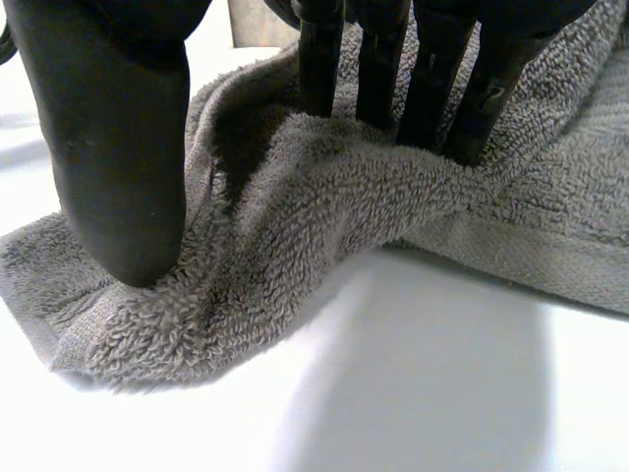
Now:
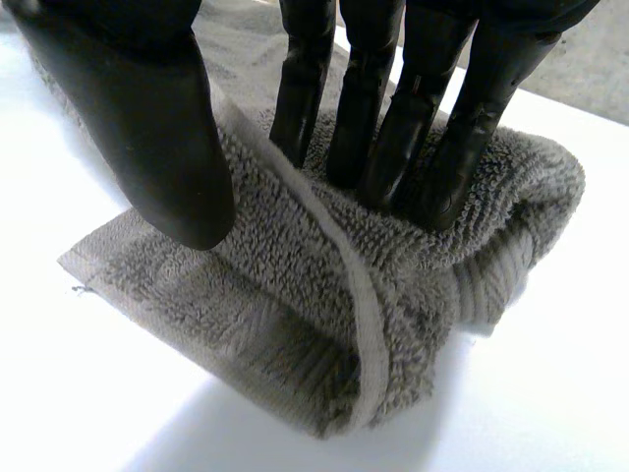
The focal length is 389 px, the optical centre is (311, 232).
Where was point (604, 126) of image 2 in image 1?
out of view
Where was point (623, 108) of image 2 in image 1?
out of view
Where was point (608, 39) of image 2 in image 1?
out of view
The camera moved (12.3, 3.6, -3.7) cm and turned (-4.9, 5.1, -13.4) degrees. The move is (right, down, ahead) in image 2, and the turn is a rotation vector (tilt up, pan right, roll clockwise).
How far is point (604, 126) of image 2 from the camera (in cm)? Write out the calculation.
Match in image 1: out of view, so can't triangulate
Estimated depth ≈ 53.6 cm
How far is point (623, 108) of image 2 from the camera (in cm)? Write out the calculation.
Match in image 1: out of view, so can't triangulate
Estimated depth ≈ 55.9 cm
